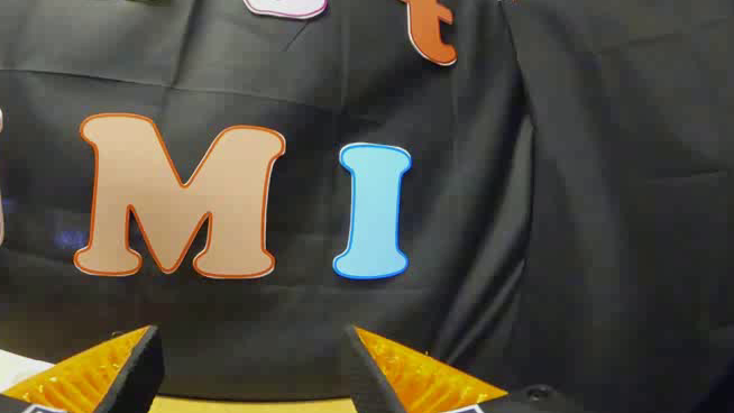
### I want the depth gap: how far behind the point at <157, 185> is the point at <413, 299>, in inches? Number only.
10.5

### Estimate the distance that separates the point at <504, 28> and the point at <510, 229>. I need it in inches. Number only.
27.7

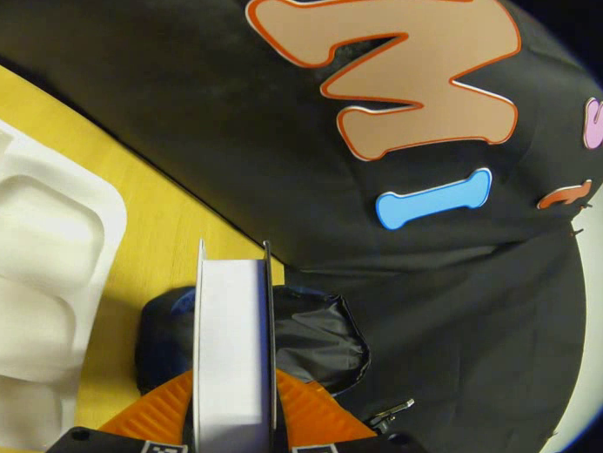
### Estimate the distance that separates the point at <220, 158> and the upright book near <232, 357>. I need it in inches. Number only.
15.2

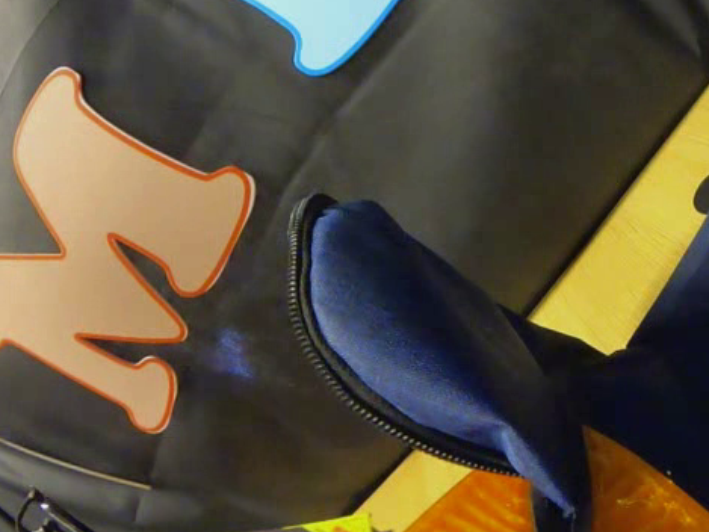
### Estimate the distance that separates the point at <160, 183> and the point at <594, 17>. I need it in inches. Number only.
18.4

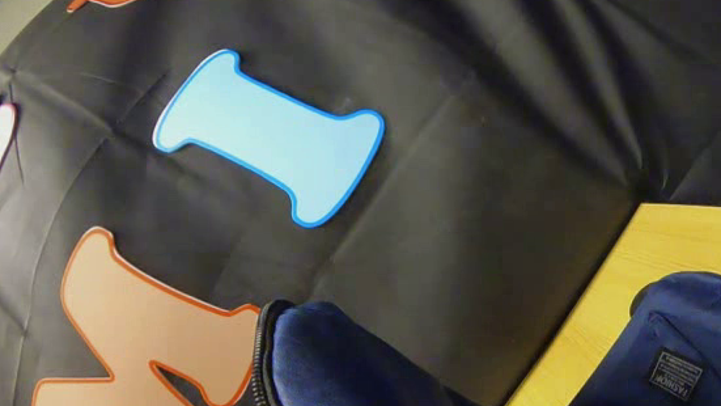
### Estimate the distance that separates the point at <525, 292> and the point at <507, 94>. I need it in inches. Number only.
11.4

